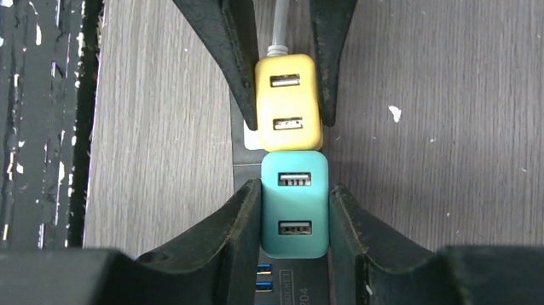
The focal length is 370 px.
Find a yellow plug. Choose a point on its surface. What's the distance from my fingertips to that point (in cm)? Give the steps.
Where the fingertips would meet: at (294, 189), depth: about 14.9 cm
Yellow plug: at (286, 93), depth: about 15.0 cm
Ahead = object depth - fingertip depth = 15.0 - 14.9 = 0.1 cm
Right of the fingertips: about -0.3 cm
Down from the fingertips: about -3.9 cm
Straight-line distance = sqrt(ahead^2 + right^2 + down^2) = sqrt(0.1^2 + (-0.3)^2 + (-3.9)^2) = 3.9 cm
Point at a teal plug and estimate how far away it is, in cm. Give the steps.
Position in the image: (294, 169)
Opposite edges: (295, 151), (295, 258)
Size in pixels = 258 - 151 = 107 px
Real size: about 3.9 cm
Depth = focal length * real size / size in pixels = 370 * 3.9 / 107 = 13.5 cm
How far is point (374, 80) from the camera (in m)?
0.22
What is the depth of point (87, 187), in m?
0.24
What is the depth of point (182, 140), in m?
0.23
